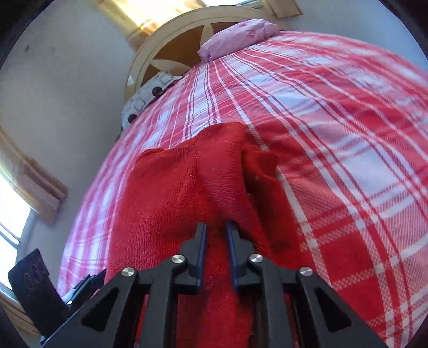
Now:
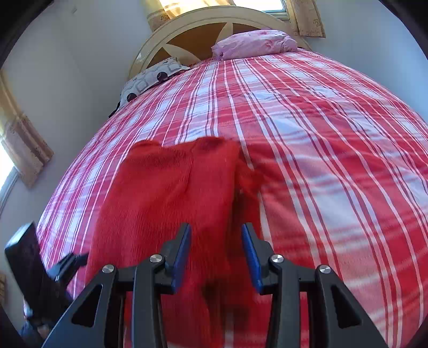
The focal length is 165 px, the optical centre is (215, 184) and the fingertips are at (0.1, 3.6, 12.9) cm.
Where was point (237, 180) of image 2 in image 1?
[246, 164]
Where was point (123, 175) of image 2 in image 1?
[132, 187]
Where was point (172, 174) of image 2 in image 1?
[179, 172]
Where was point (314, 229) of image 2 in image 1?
[353, 198]
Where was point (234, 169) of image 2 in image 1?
[241, 150]
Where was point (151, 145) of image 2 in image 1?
[155, 152]
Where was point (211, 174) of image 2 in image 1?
[218, 161]
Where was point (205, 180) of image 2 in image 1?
[212, 170]
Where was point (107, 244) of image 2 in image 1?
[121, 260]
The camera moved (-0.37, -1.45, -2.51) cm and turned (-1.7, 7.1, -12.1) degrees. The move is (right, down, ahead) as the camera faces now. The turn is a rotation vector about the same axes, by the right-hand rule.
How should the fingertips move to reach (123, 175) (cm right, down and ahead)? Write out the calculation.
Same point in image 1: (132, 187)
Lens distortion: too large to triangulate
Depth by eye ~ 21.6 cm
Right of the camera ~ -13.6 cm
Down from the camera ~ -1.3 cm
From the fingertips = (right, down, depth) - fingertips = (-13.6, -1.3, 21.6) - (0.1, 3.6, 12.9) = (-13.7, -4.9, 8.7) cm
If I closed now, would that point be between the fingertips? no
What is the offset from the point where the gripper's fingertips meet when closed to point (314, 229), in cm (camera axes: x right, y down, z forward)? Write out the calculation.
Same point in image 1: (353, 198)
Lens distortion: too large to triangulate
Depth by eye ~ 13.6 cm
Right of the camera ~ 9.7 cm
Down from the camera ~ 4.3 cm
From the fingertips = (right, down, depth) - fingertips = (9.7, 4.3, 13.6) - (0.1, 3.6, 12.9) = (9.6, 0.7, 0.7) cm
If I closed now, would that point be between the fingertips? no
